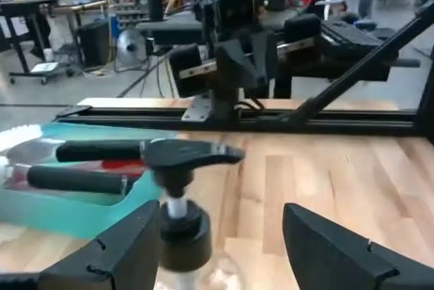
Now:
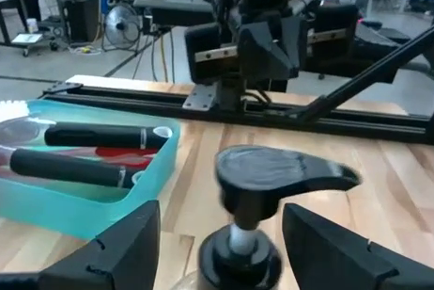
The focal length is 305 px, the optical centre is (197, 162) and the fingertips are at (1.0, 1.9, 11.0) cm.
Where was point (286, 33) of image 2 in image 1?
[256, 47]
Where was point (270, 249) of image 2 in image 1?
[201, 212]
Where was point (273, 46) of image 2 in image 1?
[244, 59]
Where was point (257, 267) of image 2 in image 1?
[191, 225]
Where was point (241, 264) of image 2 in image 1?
[180, 224]
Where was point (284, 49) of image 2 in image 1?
[253, 61]
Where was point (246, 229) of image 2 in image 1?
[177, 196]
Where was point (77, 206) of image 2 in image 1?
[85, 212]
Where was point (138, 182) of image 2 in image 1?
[136, 186]
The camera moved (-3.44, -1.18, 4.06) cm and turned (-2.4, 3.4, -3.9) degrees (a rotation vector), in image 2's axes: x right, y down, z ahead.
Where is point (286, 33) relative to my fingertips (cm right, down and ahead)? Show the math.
In image 1: (256, 47)
Lens distortion: small
With the camera's turn undone = (256, 47) rotated by (2.4, -3.4, 3.9) degrees = (246, 37)
Shift in x = 246 − 286 = -40 px
Pixels from centre = 246 − 197 = 49 px
Depth = (focal length × move right − pixels from centre × move ahead) ÷ shift = (305 × (-3.44) − 49 × 4.06) ÷ (-40) = (-1049.2 − 198.94) ÷ (-40) = -1248.14 ÷ (-40) = 31.2 cm
Right of the camera ≈ 9.3 cm
Down from the camera ≈ -13.2 cm
From the fingertips = (right, down, depth) − fingertips = (9.3, -13.2, 31.2) − (1.0, 1.9, 11.0) = (8.3, -15.1, 20.2) cm
Would the fingertips close on that exact spot? no
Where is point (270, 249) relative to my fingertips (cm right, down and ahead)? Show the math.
In image 1: (201, 212)
Lens distortion: small
With the camera's turn undone = (201, 212) rotated by (2.4, -3.4, 3.9) degrees = (180, 199)
Shift in x = 180 − 270 = -90 px
Pixels from centre = 180 − 197 = -17 px
Depth = (focal length × move right − pixels from centre × move ahead) ÷ shift = (305 × (-3.44) − (-17) × 4.06) ÷ (-90) = (-1049.2 − (-69.02)) ÷ (-90) = -980.18 ÷ (-90) = 10.9 cm
Right of the camera = (x − centre x) × depth ÷ focal length = (270 − 197) × 10.9 ÷ 305 = 2.6 cm
Down from the camera = (y − centre y) × depth ÷ focal length = (249 − 162) × 10.9 ÷ 305 = 3.1 cm
From the fingertips = (right, down, depth) − fingertips = (2.6, 3.1, 10.9) − (1.0, 1.9, 11.0) = (1.6, 1.2, -0.1) cm
Would the fingertips close on that exact spot? maybe
